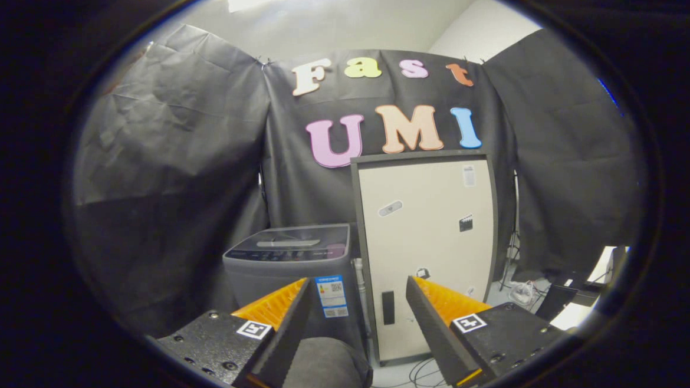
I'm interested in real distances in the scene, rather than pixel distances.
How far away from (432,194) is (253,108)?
0.95m

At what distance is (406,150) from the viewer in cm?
89.3

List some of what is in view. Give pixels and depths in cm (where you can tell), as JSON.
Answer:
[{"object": "dark grey garment", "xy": [326, 367]}, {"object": "grey top-loading washing machine", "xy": [291, 264], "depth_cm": 40.8}, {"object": "tall cream cabinet door", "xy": [426, 240], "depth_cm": 39.3}]

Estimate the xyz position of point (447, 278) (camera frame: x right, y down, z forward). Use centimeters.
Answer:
(25.1, 23.7, 38.5)

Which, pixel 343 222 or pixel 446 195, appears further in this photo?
pixel 343 222

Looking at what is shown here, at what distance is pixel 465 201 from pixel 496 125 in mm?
894

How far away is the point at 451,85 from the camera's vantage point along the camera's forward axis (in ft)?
2.84

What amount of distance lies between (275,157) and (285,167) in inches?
3.21

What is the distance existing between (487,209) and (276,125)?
40.50 inches

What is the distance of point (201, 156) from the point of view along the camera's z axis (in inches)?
21.29

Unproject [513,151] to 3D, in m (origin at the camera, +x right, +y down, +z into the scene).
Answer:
(0.988, -0.310, 0.795)

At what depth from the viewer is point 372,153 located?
3.022 ft

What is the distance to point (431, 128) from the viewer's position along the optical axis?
87.3cm

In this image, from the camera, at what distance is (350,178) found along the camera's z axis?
946mm

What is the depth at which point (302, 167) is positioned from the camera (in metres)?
0.97

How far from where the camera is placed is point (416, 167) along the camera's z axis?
39.8 centimetres

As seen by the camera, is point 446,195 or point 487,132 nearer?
point 446,195
